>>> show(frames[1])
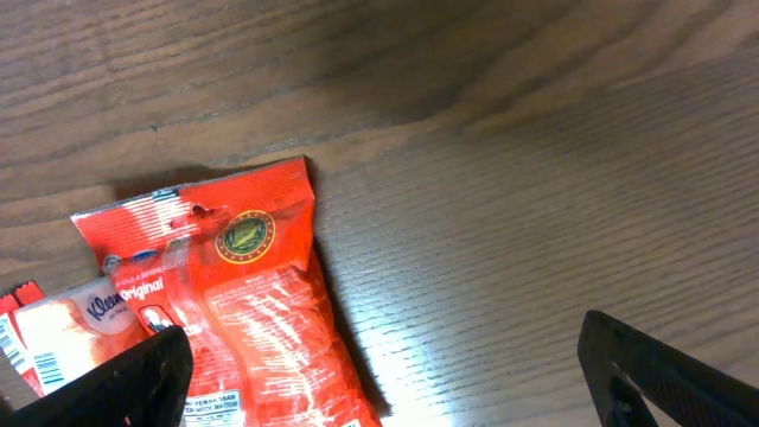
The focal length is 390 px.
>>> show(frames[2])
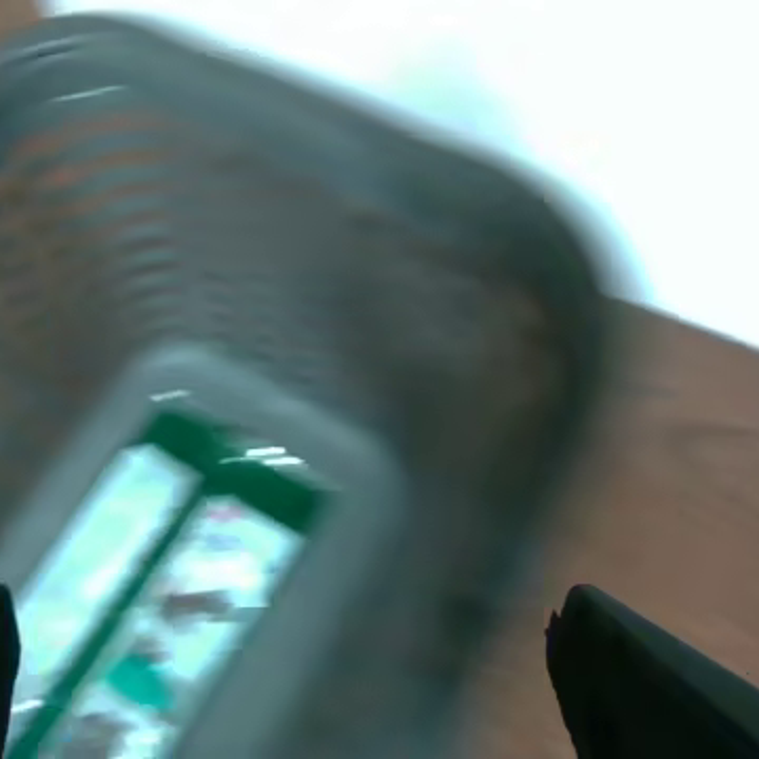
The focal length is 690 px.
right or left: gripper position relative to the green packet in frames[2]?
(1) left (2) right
2
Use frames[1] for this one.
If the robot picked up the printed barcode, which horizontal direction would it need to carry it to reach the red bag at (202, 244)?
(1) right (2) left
1
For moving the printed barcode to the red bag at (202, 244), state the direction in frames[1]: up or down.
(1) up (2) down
1
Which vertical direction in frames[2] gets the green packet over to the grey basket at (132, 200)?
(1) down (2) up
2
